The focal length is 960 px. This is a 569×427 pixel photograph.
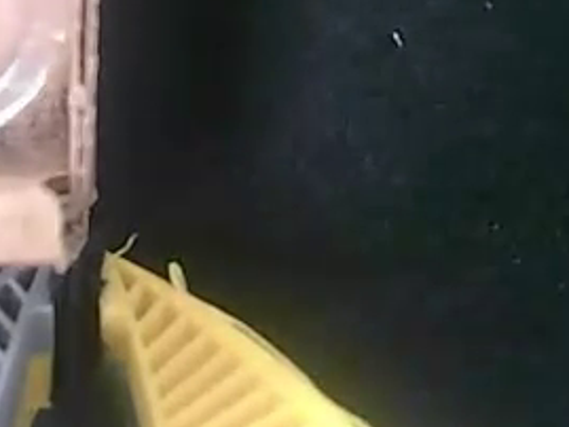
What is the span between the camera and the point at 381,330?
0.14 m

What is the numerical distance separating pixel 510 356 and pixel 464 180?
0.03 m

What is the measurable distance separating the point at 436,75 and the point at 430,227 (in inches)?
0.88

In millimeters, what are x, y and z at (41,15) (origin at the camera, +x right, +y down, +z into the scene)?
(-34, -28, 130)

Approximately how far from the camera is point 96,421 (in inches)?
5.34

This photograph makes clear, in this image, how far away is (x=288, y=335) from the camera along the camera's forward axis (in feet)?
0.47

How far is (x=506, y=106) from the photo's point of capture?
146 mm

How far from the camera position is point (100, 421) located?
0.14 m

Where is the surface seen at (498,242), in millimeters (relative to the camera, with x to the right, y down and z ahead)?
(31, 4, 145)

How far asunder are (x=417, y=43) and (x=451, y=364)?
0.05 m

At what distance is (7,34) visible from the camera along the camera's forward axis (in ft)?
0.43

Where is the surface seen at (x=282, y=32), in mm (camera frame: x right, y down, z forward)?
(0, -27, 142)

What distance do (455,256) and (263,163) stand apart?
0.101ft

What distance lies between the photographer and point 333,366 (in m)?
0.14

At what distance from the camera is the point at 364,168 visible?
14.3 cm

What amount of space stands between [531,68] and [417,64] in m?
0.02

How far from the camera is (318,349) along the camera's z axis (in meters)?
0.14
